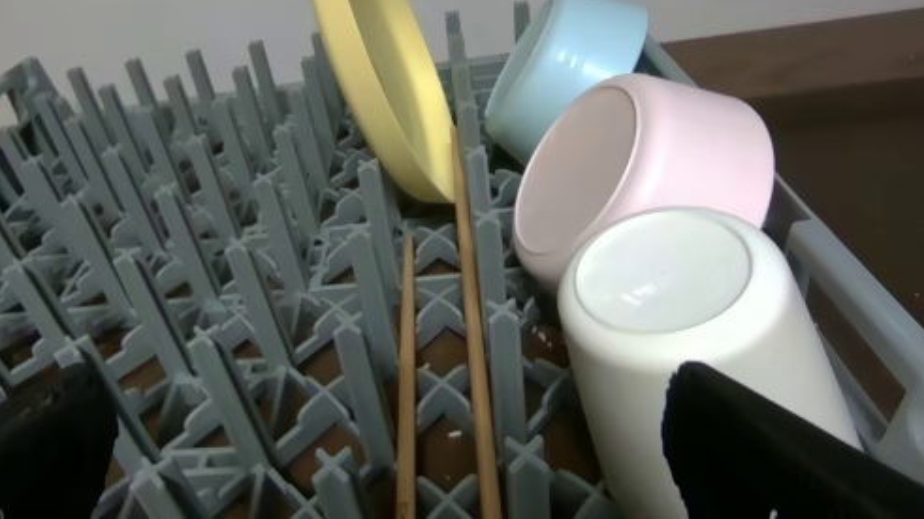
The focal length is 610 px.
Question: how far do the fingers have to go forward to get to the cup at pixel (697, 320)
A rough figure will do. Tell me briefly.
Answer: Close to 4 cm.

Question: How far to the side of the end effector does the cup at pixel (697, 320) lie? A rough figure will do. Tell me briefly.
Answer: Around 7 cm to the right.

